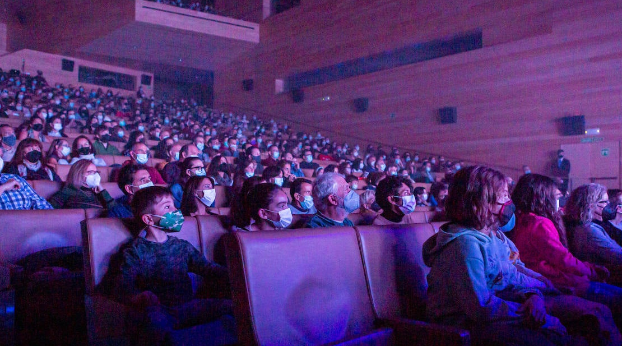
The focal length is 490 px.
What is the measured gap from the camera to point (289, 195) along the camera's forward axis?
4.45 meters

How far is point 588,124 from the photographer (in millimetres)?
8840

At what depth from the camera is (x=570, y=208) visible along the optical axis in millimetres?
2634

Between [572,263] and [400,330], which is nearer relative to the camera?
[400,330]

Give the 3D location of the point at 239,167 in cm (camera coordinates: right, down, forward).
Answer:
(-79, -6, 546)

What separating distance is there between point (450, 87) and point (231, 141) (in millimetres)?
5467

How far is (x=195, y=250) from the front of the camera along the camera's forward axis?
2.12 m

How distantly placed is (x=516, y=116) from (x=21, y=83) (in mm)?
10992

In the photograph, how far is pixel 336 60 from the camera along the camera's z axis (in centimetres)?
1291

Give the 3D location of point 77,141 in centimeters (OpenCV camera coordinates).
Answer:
(-222, -30, 475)

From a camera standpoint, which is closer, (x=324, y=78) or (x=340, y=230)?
(x=340, y=230)

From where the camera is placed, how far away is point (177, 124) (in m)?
11.4

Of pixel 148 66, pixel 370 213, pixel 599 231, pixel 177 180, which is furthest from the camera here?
pixel 148 66

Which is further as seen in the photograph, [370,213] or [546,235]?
[370,213]

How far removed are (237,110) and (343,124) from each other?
458cm

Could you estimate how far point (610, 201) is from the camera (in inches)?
117

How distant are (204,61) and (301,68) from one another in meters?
3.86

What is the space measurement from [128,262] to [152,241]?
0.51 feet

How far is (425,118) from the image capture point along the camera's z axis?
1125cm

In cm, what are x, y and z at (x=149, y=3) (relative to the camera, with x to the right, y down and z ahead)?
(-410, -431, 1263)

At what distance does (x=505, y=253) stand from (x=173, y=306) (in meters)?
1.24

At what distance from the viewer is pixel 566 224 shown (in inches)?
106

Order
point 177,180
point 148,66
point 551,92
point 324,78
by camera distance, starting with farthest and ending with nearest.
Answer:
point 148,66
point 324,78
point 551,92
point 177,180
